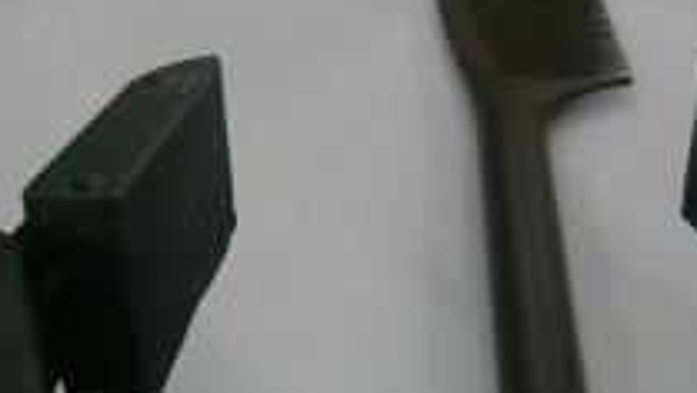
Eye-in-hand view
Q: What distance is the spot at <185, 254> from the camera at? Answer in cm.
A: 8.8 cm
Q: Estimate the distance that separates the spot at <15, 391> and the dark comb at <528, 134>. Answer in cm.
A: 15.2 cm
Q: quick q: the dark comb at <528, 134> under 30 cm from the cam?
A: Yes
